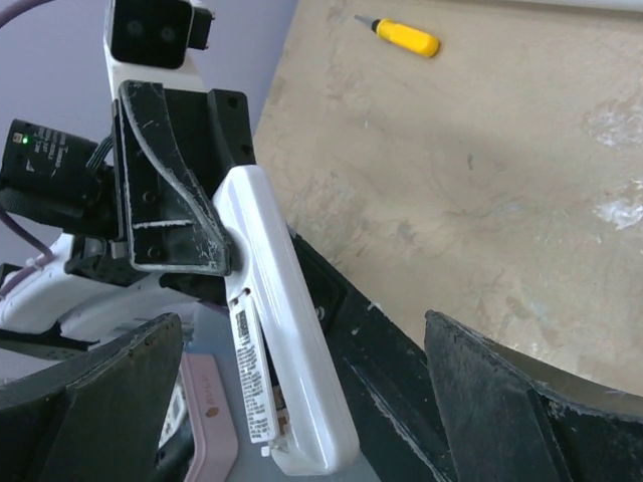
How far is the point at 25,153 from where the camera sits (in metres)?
0.263

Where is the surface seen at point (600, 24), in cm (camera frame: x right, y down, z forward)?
(16.5, -12.8, 26.3)

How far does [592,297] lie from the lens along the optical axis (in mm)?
240

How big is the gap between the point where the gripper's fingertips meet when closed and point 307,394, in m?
0.033

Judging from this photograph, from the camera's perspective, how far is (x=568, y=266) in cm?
25.4

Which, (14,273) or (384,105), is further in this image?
(14,273)

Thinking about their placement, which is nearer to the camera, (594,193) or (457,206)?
(594,193)

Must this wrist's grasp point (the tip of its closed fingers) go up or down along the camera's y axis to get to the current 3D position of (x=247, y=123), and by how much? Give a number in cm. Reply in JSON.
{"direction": "up", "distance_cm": 9.8}

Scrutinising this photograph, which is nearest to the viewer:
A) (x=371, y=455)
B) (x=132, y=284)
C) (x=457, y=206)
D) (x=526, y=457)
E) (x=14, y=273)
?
(x=526, y=457)

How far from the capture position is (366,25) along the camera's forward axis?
475 mm

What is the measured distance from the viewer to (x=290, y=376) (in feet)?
0.542

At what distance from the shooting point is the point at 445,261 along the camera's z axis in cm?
32.9

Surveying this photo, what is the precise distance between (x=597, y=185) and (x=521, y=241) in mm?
53

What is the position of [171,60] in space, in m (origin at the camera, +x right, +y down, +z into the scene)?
(-0.089, -0.107, 0.256)

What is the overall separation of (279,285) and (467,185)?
20.2 cm

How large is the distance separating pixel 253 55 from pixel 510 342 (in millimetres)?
571

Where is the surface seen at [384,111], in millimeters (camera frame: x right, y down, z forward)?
(60, -124, 423)

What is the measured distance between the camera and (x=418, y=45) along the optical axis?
1.238 ft

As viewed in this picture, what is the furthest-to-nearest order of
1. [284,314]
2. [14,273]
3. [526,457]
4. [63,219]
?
1. [14,273]
2. [63,219]
3. [284,314]
4. [526,457]

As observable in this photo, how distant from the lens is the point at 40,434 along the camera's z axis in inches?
2.63

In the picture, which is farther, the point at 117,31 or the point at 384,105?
the point at 384,105

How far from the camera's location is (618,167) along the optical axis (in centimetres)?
24.1

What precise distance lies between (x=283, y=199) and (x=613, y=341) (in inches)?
16.06

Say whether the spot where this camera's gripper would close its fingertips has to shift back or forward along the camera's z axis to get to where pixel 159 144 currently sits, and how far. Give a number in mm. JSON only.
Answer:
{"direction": "forward", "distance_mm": 69}

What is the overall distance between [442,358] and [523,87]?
0.797 ft

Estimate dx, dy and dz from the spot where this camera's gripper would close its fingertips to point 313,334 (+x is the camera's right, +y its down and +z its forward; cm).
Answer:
(0.4, 0.8, 2.3)

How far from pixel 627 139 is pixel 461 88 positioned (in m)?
0.136
